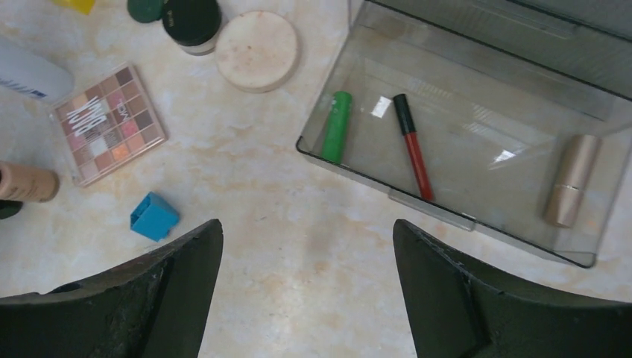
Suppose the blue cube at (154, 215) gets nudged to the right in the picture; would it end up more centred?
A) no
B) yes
B)
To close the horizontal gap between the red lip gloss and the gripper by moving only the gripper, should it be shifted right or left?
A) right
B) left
A)
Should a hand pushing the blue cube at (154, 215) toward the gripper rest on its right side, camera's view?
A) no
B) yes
A)
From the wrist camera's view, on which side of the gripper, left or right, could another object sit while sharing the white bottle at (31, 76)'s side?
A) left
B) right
A)
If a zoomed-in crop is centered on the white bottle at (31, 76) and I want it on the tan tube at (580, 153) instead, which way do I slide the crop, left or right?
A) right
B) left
A)
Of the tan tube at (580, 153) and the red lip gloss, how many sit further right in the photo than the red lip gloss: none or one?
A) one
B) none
A)
